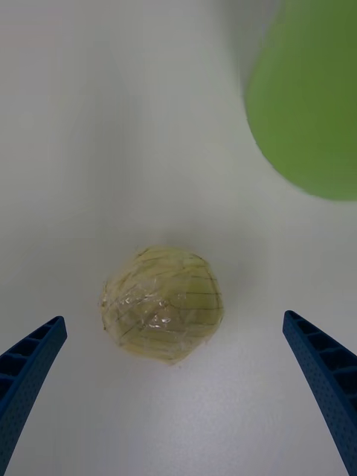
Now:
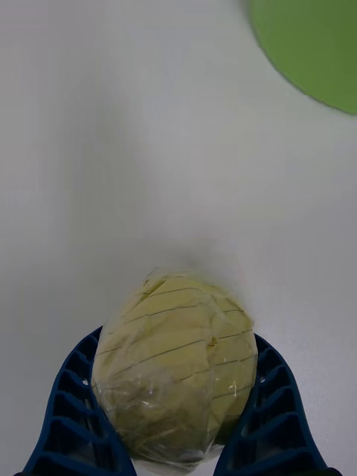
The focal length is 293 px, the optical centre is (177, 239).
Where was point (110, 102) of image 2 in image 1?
[130, 131]
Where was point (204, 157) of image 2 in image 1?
[190, 191]
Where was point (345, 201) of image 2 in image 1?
[285, 249]
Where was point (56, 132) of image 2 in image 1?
[83, 143]
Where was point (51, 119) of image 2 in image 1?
[81, 133]
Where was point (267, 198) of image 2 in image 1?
[229, 233]
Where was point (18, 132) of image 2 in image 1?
[53, 136]
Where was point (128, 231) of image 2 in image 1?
[120, 233]
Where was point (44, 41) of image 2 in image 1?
[91, 71]
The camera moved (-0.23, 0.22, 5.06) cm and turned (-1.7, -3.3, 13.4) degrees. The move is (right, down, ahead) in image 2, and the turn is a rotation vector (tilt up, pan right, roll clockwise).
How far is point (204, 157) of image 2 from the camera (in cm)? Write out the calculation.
Match in image 1: (190, 191)
Lens distortion: small
Without the rotation = (190, 191) rotated by (1.7, 3.3, -13.4) degrees = (194, 178)
Parallax in y = 178 - 157 = 21 px
Pixels from centre = 178 - 239 = -61 px
Depth = (focal length * move down - pixels from centre * move ahead) / parallax = (293 * 0.22 - (-61) * 5.06) / 21 = (64.46 - (-308.66)) / 21 = 373.12 / 21 = 17.8 cm
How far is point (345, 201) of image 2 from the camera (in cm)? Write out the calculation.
Match in image 1: (285, 249)
Lens distortion: small
Without the rotation = (285, 249) rotated by (1.7, 3.3, -13.4) degrees = (303, 213)
Parallax in x = 303 - 345 = -42 px
Pixels from centre = 303 - 177 = 126 px
Depth = (focal length * move right - pixels from centre * move ahead) / parallax = (293 * (-0.23) - 126 * 5.06) / (-42) = (-67.39 - 637.56) / (-42) = -704.95 / (-42) = 16.8 cm
